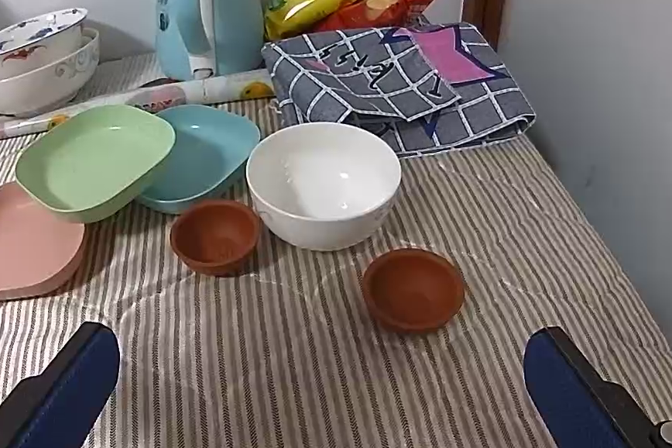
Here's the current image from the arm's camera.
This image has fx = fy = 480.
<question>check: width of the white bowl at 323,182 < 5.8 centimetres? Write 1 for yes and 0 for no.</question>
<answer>0</answer>
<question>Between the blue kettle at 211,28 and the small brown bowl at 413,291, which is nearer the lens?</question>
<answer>The small brown bowl</answer>
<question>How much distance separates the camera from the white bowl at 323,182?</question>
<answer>41.9 centimetres</answer>
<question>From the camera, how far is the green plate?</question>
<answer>42.5 centimetres</answer>
